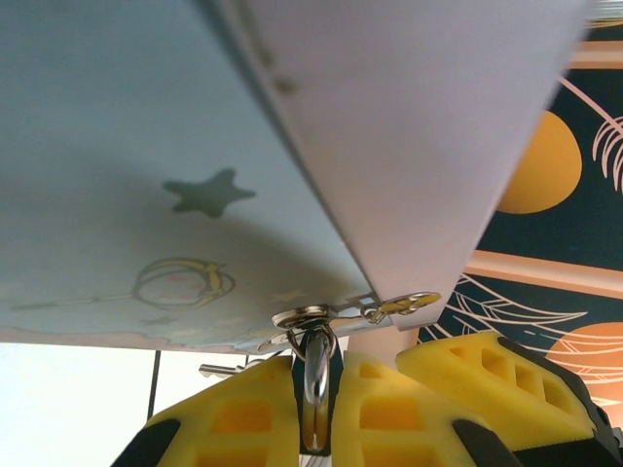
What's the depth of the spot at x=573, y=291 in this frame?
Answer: 60.3 cm
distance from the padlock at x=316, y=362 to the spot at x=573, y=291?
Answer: 67.6 cm
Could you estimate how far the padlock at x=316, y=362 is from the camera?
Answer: 7.4 cm
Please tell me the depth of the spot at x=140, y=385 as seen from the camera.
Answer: 17.4 cm
